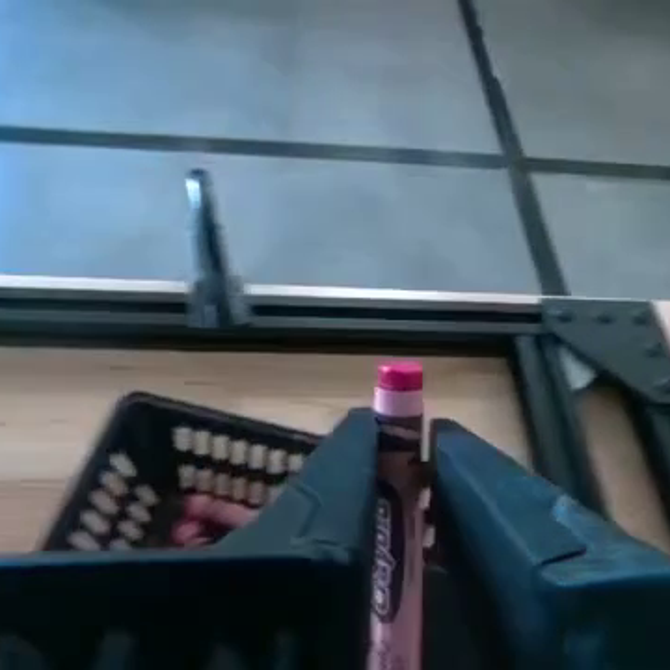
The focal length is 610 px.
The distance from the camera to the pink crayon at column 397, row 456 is 101 mm.
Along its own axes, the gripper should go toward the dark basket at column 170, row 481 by 83 mm to the left and 80 mm down.
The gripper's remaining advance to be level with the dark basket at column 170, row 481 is 103 mm.
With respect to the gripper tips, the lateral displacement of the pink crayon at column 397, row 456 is 4 mm to the left.
